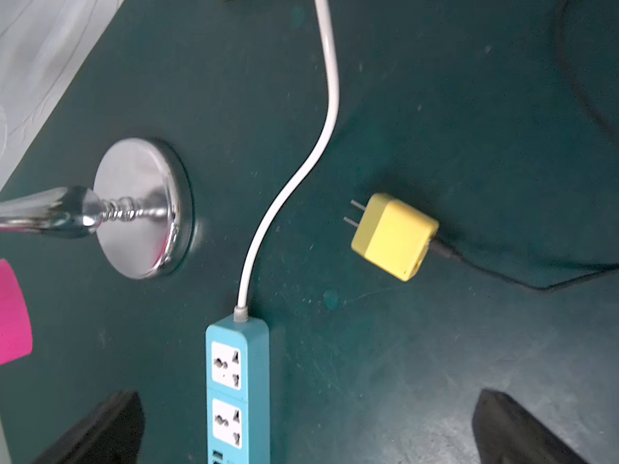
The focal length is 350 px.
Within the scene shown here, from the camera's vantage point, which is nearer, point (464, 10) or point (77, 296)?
point (464, 10)

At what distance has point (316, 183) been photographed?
0.291 m

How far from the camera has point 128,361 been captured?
0.432 meters

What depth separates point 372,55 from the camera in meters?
0.259

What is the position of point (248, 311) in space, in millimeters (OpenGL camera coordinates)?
(-58, -69, -335)

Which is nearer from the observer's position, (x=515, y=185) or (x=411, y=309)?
(x=515, y=185)

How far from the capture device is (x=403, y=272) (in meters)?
0.237

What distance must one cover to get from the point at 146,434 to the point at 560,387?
1.385 feet

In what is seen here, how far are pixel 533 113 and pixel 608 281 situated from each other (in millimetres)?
99

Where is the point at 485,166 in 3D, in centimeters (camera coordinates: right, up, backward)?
(11.4, 4.0, -23.1)

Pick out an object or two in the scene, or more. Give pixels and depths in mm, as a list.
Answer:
- yellow plug [393,236]: 238 mm

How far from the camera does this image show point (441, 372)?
0.836ft

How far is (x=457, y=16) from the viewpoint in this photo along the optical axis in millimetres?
230

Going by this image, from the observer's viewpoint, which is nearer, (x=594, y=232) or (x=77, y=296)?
(x=594, y=232)

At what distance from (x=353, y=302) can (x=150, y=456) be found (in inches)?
12.93

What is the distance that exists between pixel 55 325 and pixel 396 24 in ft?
1.913

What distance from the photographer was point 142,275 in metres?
0.373

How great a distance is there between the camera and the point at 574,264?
0.702 feet
